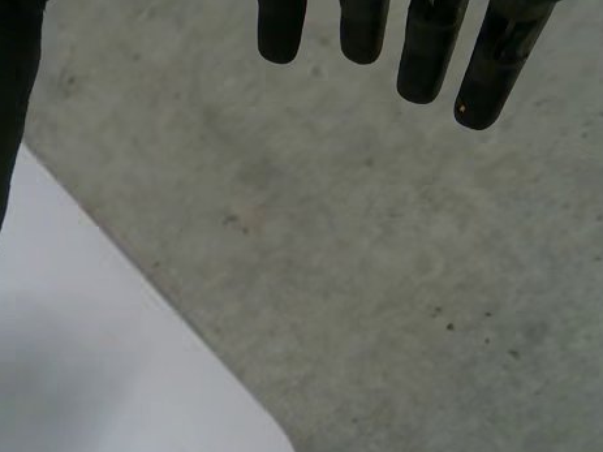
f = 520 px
**What's the camera depth reading for point <505, 291>?
Options: 0.536 m | 1.109 m**
0.536 m

**What is the depth value of point <56, 192>?
Options: 0.263 m | 0.474 m | 0.146 m**
0.474 m

**What's the camera depth reading for point <511, 255>?
Options: 0.529 m | 0.826 m**
0.529 m

**In terms of depth, which comes first from the camera: point <115, 308> or point <142, 427>?
Options: point <115, 308> | point <142, 427>**
point <142, 427>

**Distance from point <142, 427> to point <56, 192>?
Options: 0.972 m | 0.621 m | 0.396 m | 0.253 m**
0.253 m

**Find the distance between point <268, 177> and the camera.
Options: 1.234 m | 0.790 m | 0.506 m**
0.506 m

